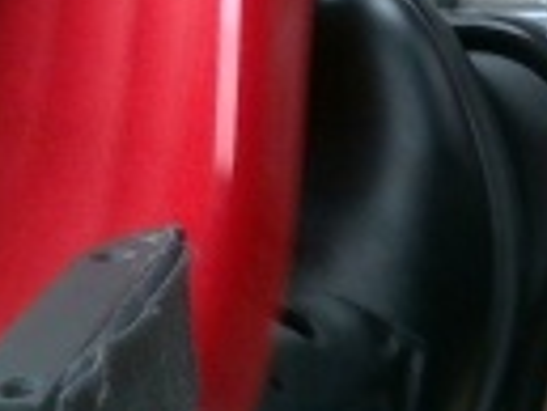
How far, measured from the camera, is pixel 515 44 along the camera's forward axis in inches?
12.65

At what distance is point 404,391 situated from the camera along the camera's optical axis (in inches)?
10.44

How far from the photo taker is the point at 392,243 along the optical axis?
28.0cm

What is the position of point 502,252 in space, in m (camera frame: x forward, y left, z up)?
(0.289, -0.074, -0.015)

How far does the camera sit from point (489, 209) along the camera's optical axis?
28.9cm

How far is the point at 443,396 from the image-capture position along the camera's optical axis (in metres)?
0.272

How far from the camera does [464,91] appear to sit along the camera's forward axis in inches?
11.61

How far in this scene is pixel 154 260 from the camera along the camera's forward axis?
0.094 meters

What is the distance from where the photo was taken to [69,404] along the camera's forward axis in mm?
71

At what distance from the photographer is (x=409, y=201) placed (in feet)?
0.929
